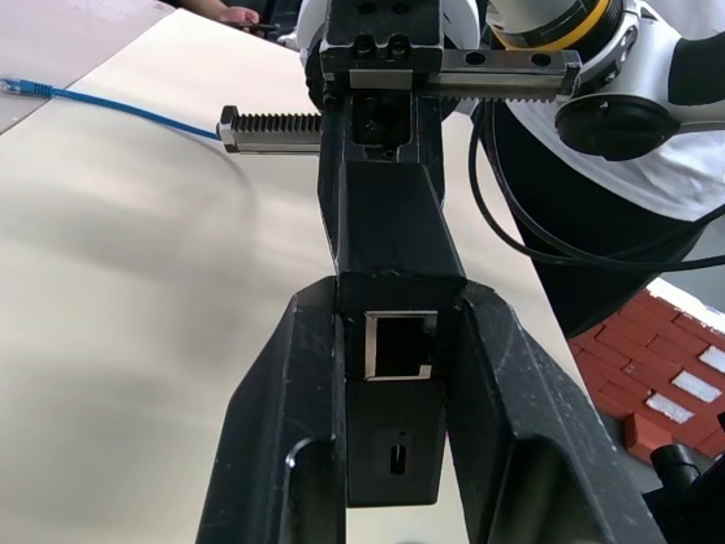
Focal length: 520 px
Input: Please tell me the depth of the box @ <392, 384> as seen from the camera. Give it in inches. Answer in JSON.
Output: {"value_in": 3.4}
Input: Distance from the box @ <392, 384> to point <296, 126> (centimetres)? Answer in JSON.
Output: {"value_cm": 12.5}
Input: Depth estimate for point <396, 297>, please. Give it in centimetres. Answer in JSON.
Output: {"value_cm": 8.2}
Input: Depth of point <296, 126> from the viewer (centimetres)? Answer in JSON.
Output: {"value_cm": 18.5}
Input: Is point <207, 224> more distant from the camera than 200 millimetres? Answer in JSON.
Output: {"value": true}
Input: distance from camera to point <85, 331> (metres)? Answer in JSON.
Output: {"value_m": 0.223}
